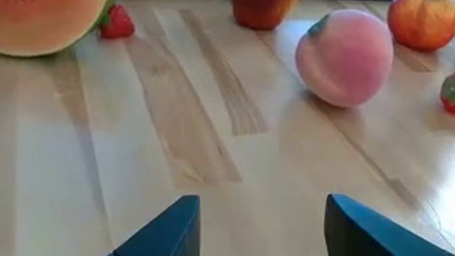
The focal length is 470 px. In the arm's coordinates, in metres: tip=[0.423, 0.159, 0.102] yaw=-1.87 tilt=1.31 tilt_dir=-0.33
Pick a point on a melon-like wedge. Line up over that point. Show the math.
Melon-like wedge: pixel (16, 4)
Where the gripper would land: below the image
Offset right in the image ≈ -0.171 m
Offset up in the image ≈ 0.270 m
Image right, in the arm's axes = (cos(yaw), sin(yaw)) = (cos(-1.87), sin(-1.87)) = (-0.295, -0.956)
Image up, in the arm's axes = (-sin(yaw), cos(yaw)) = (0.956, -0.295)
Move = offset right × image right + offset up × image up = -0.171 × (-0.295, -0.956) + 0.270 × (0.956, -0.295) = (0.309, 0.084) m
New position = tip + move = (0.423, 0.159) + (0.309, 0.084) = (0.732, 0.243) m
Length of the move = √(0.309² + 0.084²) = 0.320 m
Lined up before moving (within 0.02 m)? 0.320 ≥ 0.02, so no
